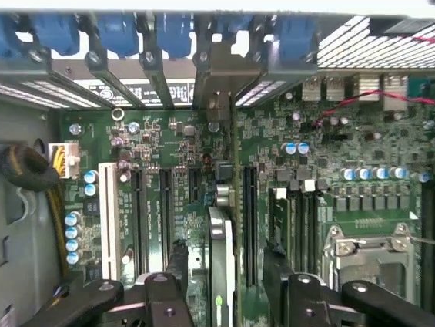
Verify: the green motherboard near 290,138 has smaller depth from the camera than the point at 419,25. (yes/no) No
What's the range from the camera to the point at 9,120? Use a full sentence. Along the camera's viewing axis, the point at 9,120 is 16.4 cm out.
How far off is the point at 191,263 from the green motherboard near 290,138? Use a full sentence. The distance from the green motherboard near 290,138 to the point at 191,263 is 12.0 cm.
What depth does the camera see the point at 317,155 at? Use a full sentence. Measured from the camera, the point at 317,155 is 23.3 cm away.
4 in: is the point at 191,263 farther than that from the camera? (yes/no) Yes
